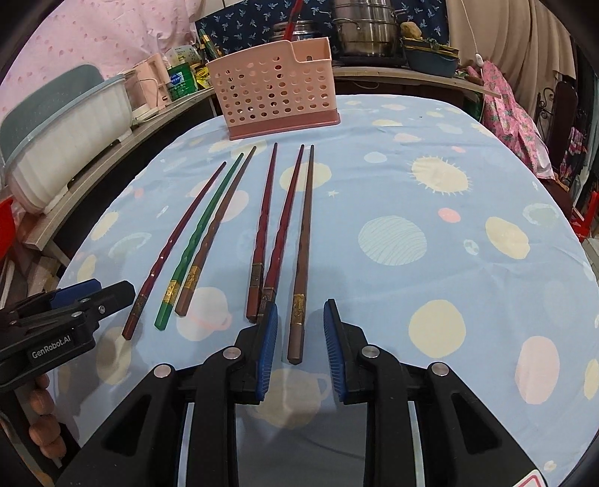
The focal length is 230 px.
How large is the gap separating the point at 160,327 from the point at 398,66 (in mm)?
1095

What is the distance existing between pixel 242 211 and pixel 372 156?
0.149 meters

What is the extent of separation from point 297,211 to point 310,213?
0.012 meters

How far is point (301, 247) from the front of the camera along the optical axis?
6.35 inches

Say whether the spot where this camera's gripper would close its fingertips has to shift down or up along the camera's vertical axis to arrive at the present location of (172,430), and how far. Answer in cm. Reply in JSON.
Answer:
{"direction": "down", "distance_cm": 1.9}

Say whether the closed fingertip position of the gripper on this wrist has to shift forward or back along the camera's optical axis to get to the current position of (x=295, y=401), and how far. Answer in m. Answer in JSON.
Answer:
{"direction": "back", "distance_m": 0.030}

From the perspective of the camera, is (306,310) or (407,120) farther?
(407,120)

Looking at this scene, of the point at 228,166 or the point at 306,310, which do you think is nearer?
the point at 306,310

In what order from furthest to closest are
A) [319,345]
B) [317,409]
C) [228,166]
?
[228,166], [319,345], [317,409]

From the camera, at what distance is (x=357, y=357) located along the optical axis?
0.250ft

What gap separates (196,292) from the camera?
6.06 inches

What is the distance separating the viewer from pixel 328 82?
26.6 cm

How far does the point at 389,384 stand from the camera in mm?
60

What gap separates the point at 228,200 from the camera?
0.218 m

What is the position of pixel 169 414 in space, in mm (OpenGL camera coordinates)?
(-41, -50, -50)

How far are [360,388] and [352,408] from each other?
0.042m

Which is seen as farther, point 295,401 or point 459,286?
point 459,286

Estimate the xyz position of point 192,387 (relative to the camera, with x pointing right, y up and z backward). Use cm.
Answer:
(-3.8, -4.7, -6.5)

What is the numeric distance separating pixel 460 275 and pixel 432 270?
0.067 ft

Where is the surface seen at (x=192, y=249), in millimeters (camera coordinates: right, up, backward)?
(-91, 2, -181)

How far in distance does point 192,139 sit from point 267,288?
43.0 centimetres

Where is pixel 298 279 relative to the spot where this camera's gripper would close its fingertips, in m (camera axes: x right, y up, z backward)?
(-0.003, 0.019, -0.014)

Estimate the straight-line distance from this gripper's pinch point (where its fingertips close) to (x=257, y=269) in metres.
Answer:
0.046

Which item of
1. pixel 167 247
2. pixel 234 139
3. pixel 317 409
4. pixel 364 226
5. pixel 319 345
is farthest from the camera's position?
pixel 234 139

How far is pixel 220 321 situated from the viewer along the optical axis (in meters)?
0.136

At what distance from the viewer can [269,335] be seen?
95mm

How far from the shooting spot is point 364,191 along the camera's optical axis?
0.628 feet
